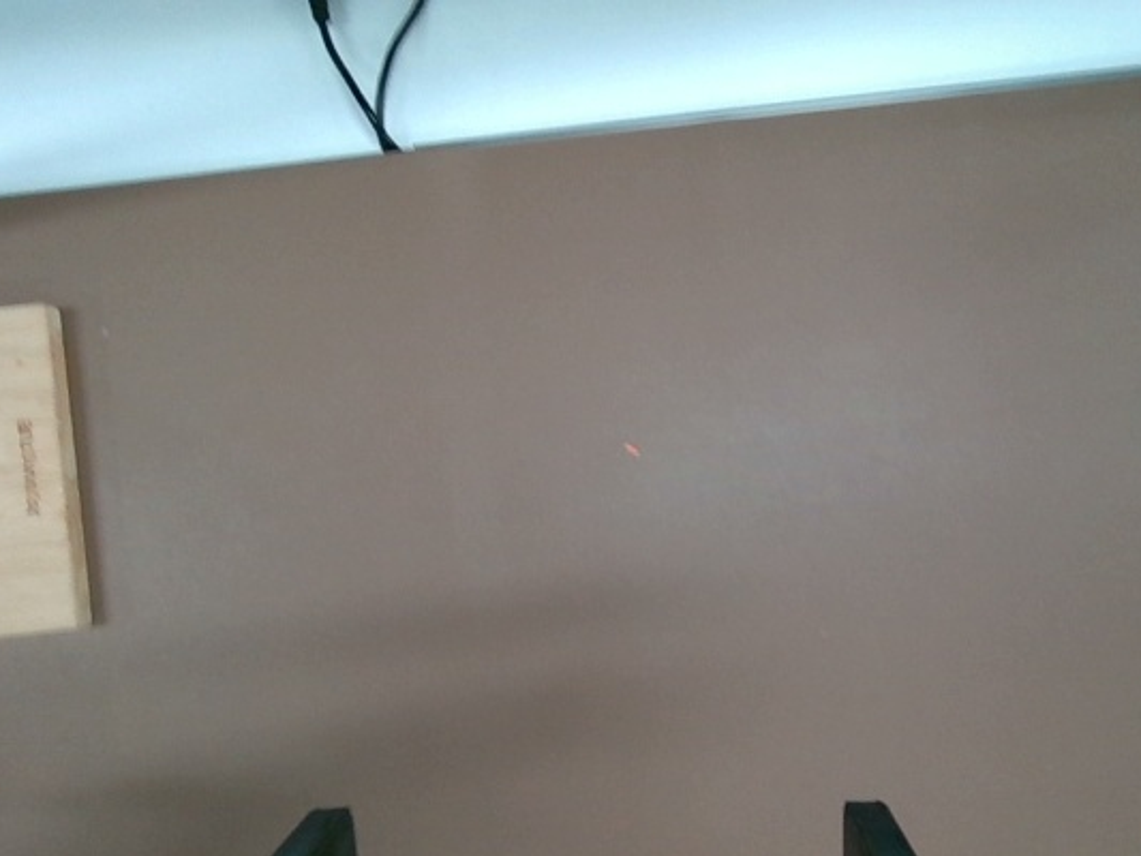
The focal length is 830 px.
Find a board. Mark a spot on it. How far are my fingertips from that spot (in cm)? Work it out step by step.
Where the fingertips would meet: pixel (601, 818), depth: about 16.4 cm
Board: pixel (24, 536), depth: about 59.7 cm
Ahead = object depth - fingertip depth = 59.7 - 16.4 = 43.3 cm
Right of the fingertips: about -44.9 cm
Down from the fingertips: about -4.6 cm
Straight-line distance = sqrt(ahead^2 + right^2 + down^2) = sqrt(43.3^2 + (-44.9)^2 + (-4.6)^2) = 62.5 cm
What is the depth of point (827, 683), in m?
0.608
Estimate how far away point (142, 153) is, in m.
0.611
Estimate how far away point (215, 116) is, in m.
0.607
